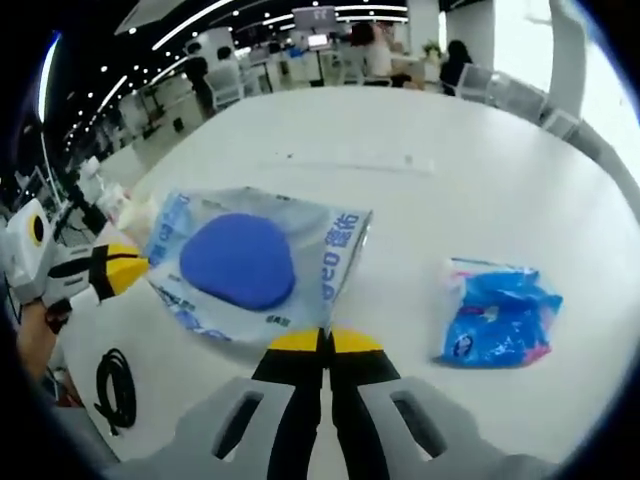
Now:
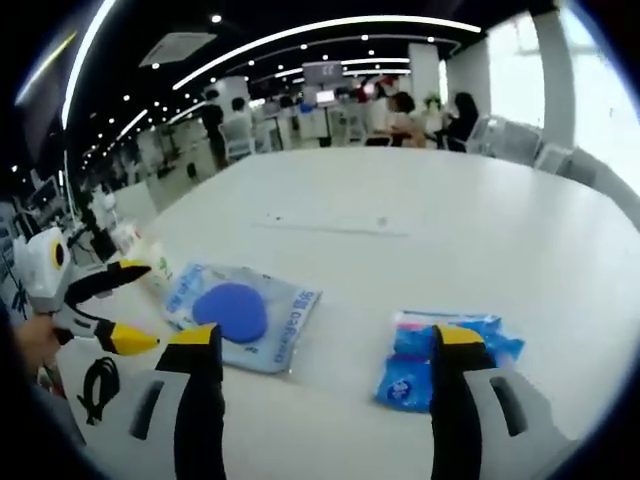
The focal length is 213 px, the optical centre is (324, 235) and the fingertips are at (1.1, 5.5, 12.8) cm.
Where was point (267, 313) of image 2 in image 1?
[293, 259]
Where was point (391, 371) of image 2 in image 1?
[454, 325]
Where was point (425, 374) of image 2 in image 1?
[484, 327]
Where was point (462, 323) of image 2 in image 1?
[506, 274]
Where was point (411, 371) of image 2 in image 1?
[472, 325]
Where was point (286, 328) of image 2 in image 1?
[321, 285]
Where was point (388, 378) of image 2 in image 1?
[452, 333]
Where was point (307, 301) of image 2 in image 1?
[349, 232]
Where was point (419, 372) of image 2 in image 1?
[479, 326]
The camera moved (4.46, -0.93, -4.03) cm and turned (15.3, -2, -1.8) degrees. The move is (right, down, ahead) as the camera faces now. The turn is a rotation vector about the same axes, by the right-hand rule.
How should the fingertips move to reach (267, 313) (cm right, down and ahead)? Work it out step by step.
In image 1: (293, 259)
Lens distortion: too large to triangulate
Depth: about 21.8 cm
Right of the camera: about -6.3 cm
Down from the camera: about 8.6 cm
Offset = (right, down, depth) - fingertips = (-6.3, 8.6, 21.8) - (1.1, 5.5, 12.8) = (-7.4, 3.1, 9.0) cm
Between the fingers? no
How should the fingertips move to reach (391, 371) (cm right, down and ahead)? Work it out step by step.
In image 1: (454, 325)
Lens distortion: too large to triangulate
Depth: about 14.3 cm
Right of the camera: about 5.5 cm
Down from the camera: about 11.2 cm
Offset = (right, down, depth) - fingertips = (5.5, 11.2, 14.3) - (1.1, 5.5, 12.8) = (4.4, 5.7, 1.5) cm
Between the fingers? no
